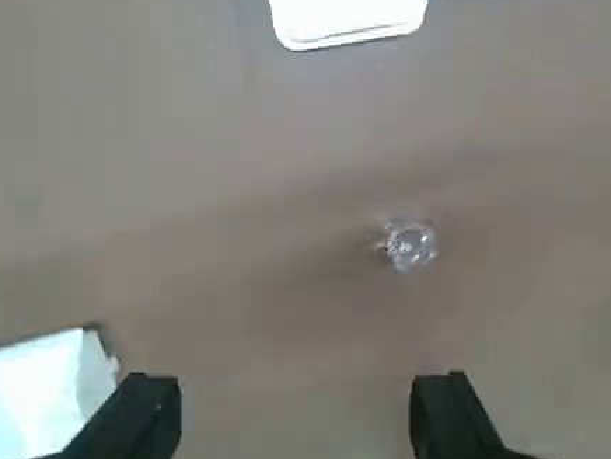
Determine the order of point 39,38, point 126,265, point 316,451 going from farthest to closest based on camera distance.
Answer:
1. point 316,451
2. point 126,265
3. point 39,38

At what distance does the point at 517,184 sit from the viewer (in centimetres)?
59.1

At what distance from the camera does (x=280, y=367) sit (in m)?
0.64

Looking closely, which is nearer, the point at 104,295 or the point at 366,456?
the point at 104,295

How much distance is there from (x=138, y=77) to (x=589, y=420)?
669 millimetres

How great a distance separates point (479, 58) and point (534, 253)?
0.23 meters

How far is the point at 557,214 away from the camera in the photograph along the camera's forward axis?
0.60 m

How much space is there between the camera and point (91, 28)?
54.4 centimetres

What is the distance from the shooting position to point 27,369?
0.58 m

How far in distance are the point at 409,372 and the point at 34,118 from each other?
501 millimetres

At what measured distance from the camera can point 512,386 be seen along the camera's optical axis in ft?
2.15

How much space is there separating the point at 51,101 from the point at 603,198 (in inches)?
23.89

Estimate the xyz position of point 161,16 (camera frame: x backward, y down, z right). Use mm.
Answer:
(-542, -213, -143)

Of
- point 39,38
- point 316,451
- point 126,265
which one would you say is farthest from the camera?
point 316,451

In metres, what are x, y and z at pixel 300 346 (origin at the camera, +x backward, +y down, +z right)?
(-0.636, 0.135, -0.005)

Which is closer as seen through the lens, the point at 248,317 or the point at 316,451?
the point at 248,317

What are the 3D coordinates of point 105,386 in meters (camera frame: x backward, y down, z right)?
(-0.606, 0.171, -0.217)

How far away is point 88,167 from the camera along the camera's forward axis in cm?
58.0

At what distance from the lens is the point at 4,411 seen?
59.5 cm

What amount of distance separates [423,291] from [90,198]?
0.38 meters

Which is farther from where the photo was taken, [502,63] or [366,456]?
[366,456]

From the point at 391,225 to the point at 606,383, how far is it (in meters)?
0.34

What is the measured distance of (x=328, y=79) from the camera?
1.834 feet
